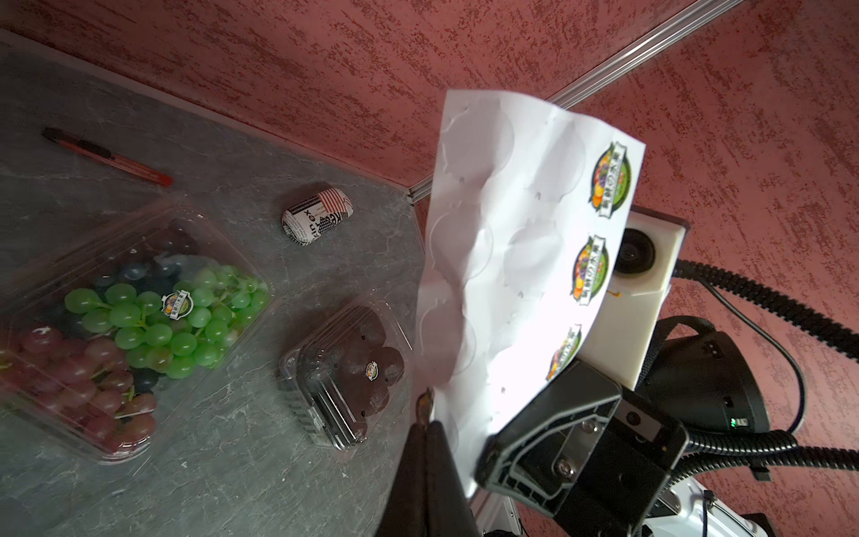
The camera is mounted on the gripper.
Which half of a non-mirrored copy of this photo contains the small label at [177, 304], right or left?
Left.

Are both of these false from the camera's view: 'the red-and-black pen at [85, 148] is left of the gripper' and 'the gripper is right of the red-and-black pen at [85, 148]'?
No.

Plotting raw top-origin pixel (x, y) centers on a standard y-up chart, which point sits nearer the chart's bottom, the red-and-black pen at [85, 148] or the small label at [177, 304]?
The red-and-black pen.

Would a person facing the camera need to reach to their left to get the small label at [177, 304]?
No.

